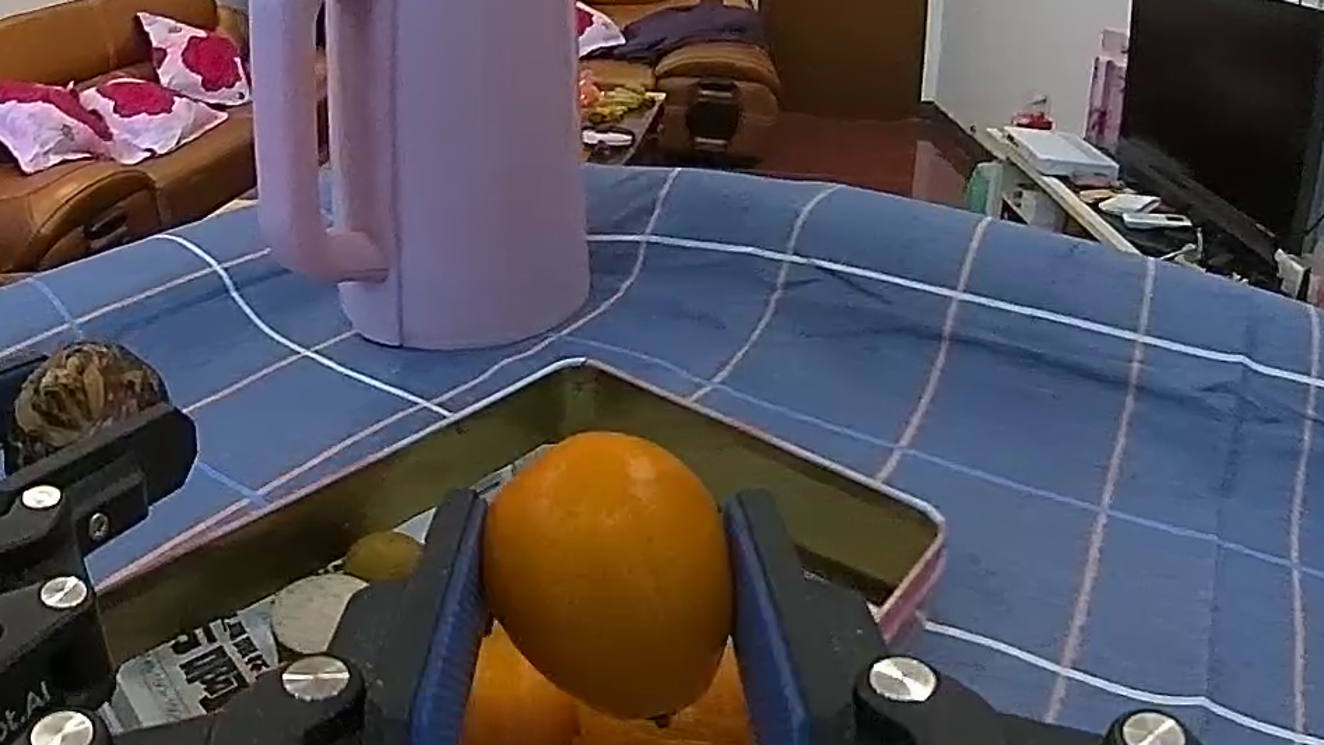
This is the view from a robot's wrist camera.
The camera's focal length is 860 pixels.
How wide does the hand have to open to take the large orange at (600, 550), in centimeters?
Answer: 3.1
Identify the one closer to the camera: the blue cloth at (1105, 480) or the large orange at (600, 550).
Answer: large orange
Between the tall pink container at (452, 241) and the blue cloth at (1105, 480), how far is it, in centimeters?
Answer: 30.7
